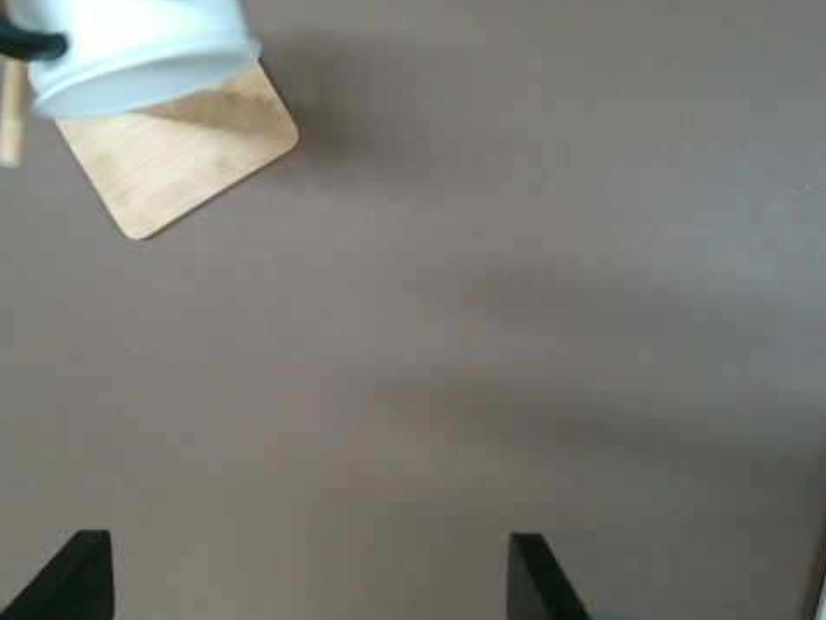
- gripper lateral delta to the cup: 7 centimetres left.
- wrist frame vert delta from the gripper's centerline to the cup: 16 centimetres up.
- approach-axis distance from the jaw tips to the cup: 9 centimetres.
